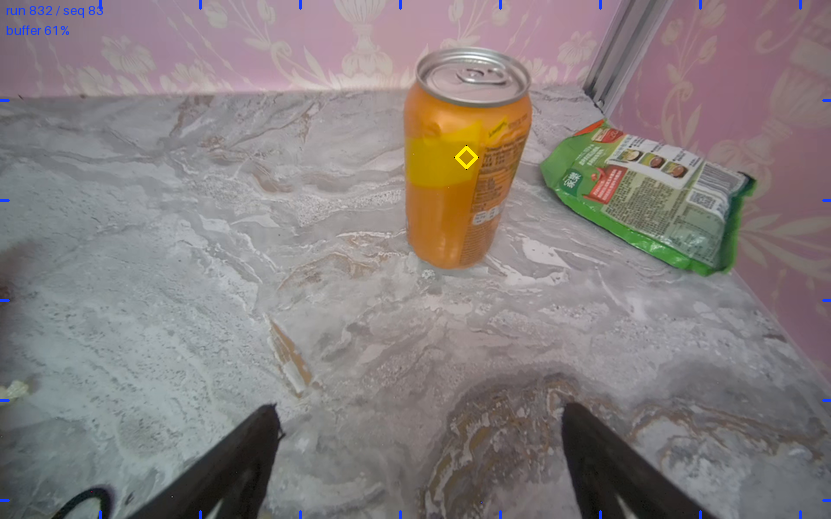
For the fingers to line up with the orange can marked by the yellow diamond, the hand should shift 2.2 cm to the right.
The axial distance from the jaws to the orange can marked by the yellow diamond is 7.6 cm.
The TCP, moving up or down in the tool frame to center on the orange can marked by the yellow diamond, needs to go 6.5 cm up.
